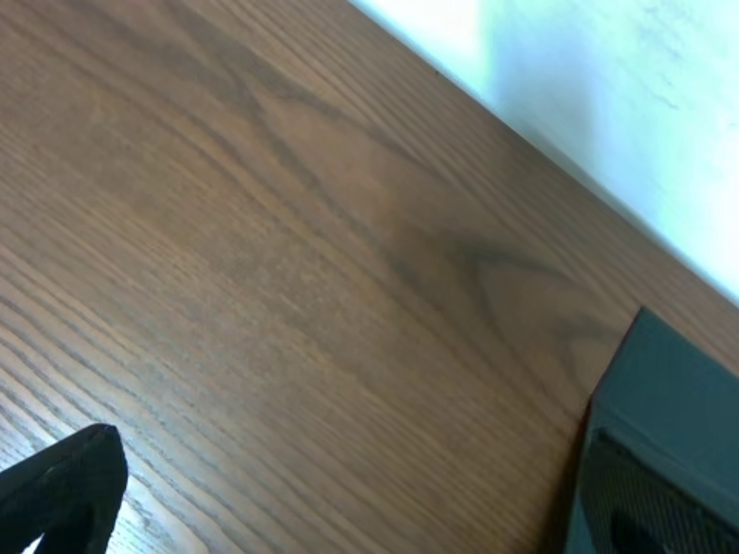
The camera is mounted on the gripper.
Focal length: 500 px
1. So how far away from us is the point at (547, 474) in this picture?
33.8 cm or so.
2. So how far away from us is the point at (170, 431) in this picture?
29.2 cm or so.
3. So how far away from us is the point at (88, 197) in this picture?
30.2 cm or so.
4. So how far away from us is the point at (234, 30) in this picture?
33.9 cm or so.
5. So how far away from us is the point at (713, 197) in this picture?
34.3 cm or so.
